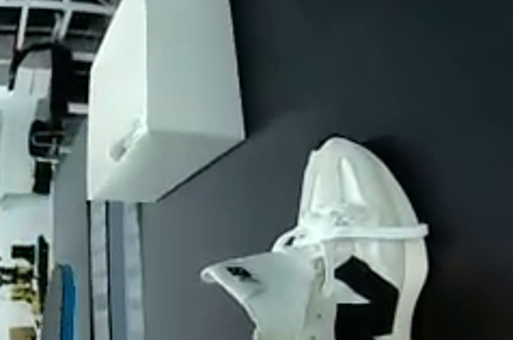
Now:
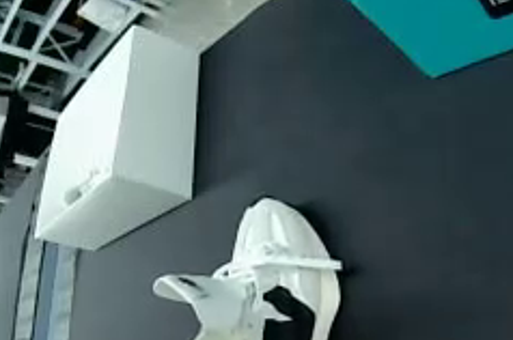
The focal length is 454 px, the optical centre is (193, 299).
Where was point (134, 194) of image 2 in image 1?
[180, 144]
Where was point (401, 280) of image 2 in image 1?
[501, 237]
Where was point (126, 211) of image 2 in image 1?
[176, 161]
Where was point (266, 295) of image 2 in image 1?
[338, 271]
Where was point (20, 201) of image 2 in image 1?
[78, 151]
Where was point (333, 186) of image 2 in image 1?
[405, 115]
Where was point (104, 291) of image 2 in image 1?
[170, 245]
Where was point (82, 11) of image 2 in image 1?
out of view
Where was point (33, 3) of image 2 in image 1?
out of view
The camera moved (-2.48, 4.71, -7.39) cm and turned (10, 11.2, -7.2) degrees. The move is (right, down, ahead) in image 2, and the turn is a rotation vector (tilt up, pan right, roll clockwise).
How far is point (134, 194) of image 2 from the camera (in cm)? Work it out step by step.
In image 1: (180, 144)
Lens distortion: too large to triangulate
Depth by eye ≈ 68.1 cm
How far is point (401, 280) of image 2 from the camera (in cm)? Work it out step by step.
In image 1: (501, 237)
Lens distortion: too large to triangulate
Depth by eye ≈ 38.1 cm
